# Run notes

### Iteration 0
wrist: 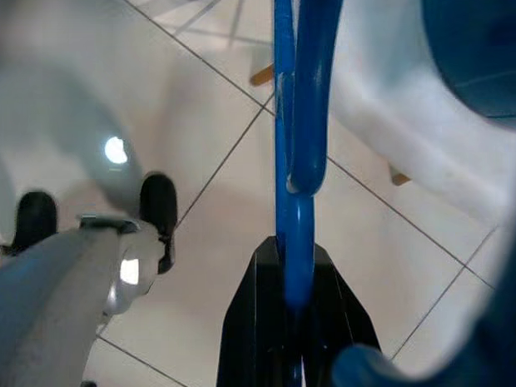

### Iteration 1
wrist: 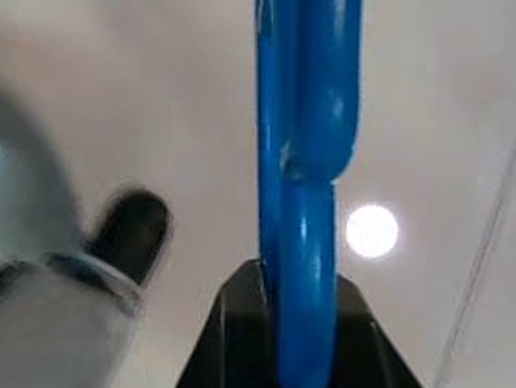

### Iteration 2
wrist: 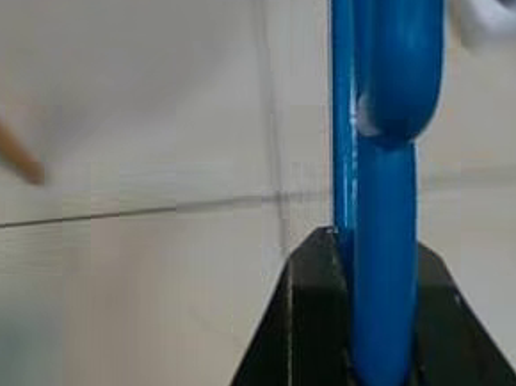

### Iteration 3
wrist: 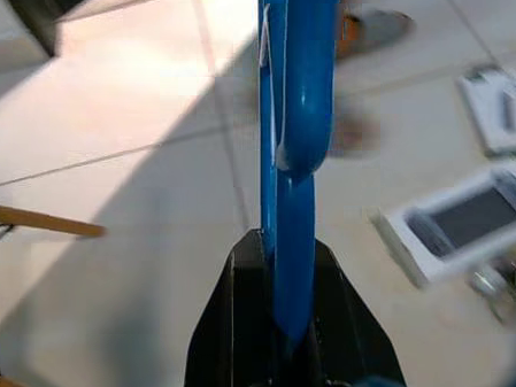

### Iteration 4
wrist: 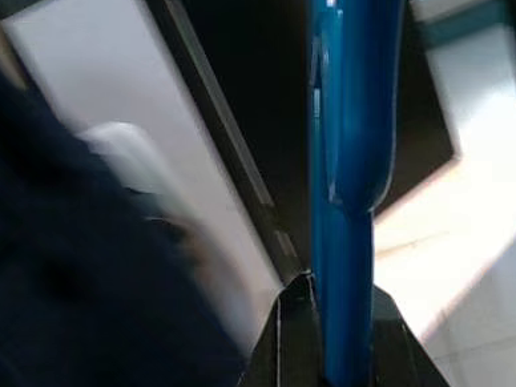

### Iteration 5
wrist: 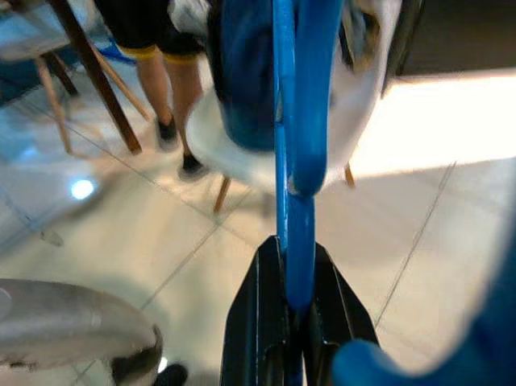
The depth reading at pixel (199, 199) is 1.193 m.
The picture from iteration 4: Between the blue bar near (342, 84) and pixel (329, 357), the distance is 0.036 m.
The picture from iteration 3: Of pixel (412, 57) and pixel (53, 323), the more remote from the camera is pixel (412, 57).
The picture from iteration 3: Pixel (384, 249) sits 0.754 m from the camera.
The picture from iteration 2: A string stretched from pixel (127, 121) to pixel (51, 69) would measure 0.113 m.
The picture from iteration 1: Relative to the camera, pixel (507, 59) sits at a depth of 0.683 m.
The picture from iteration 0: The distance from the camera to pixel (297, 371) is 0.072 m.
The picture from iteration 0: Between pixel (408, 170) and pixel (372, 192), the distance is 0.411 m.
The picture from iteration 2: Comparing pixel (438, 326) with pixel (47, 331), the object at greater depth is pixel (47, 331).
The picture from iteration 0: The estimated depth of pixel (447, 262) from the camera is 0.800 m.
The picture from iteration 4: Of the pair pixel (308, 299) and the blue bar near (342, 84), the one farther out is pixel (308, 299).
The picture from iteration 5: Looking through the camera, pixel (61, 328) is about 0.433 m away.
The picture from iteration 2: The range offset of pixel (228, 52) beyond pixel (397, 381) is 0.766 m.
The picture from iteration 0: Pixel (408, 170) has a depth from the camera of 0.320 m.
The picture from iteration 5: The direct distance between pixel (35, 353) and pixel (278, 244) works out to 0.484 m.
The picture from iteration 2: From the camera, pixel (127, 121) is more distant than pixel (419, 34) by 0.760 m.
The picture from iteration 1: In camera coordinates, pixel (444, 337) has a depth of 0.726 m.
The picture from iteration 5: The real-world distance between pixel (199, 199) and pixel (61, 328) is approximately 0.775 m.
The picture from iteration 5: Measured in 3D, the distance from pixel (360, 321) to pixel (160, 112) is 1.272 m.
